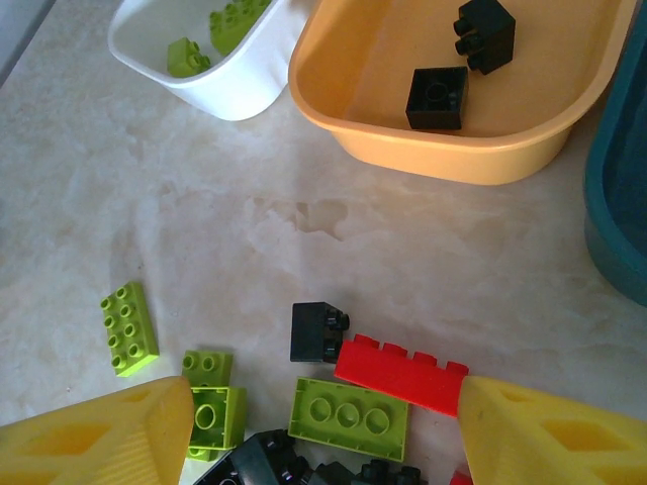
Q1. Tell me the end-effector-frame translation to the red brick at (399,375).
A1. right by 1.4 in, down by 2.5 in and forward by 2.9 in

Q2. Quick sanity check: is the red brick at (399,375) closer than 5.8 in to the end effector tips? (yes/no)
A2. yes

